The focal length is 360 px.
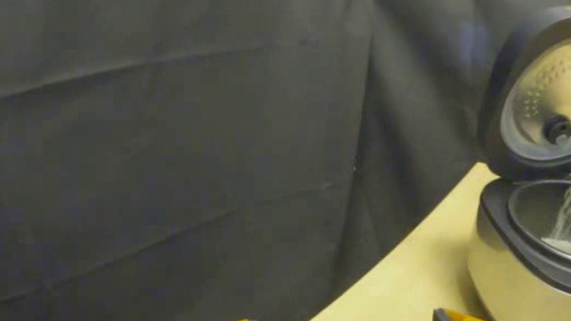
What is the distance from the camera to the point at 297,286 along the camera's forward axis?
1.055 m

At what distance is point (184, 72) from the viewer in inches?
27.25

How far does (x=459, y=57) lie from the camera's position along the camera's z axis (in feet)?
2.818

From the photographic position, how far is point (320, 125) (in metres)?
0.958

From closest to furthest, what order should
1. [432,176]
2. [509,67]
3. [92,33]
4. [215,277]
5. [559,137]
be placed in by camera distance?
[509,67]
[559,137]
[92,33]
[215,277]
[432,176]

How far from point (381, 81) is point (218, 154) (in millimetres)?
584

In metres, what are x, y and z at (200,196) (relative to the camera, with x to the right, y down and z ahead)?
(-0.196, 0.092, 0.788)

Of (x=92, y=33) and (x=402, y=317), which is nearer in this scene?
(x=402, y=317)

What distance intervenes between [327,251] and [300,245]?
0.418 ft

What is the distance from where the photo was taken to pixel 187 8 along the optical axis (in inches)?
25.65

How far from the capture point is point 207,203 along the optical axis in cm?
80.3

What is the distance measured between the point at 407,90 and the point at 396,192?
39.7 centimetres

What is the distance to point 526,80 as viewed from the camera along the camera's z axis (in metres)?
0.342

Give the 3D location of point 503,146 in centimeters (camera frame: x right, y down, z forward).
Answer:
(28.9, -2.0, 40.4)

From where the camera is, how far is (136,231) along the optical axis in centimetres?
71.0

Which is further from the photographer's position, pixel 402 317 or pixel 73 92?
pixel 73 92

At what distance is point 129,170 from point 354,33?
28.83 inches

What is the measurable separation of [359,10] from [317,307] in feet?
3.683

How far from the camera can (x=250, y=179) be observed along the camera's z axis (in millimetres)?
860

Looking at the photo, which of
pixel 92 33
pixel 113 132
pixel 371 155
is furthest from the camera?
pixel 371 155

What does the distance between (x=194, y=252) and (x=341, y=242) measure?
0.539m

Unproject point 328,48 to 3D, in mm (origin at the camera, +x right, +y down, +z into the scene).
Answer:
(109, -344, 905)

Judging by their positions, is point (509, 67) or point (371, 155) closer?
point (509, 67)
